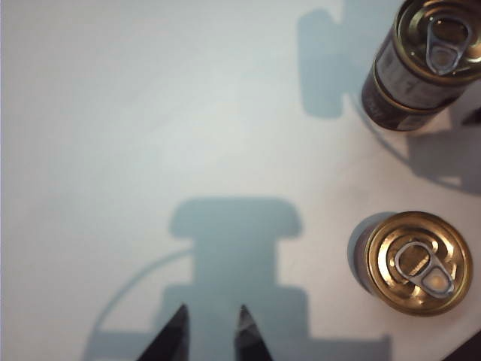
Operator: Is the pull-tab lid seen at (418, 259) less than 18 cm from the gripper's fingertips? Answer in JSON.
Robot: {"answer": true}
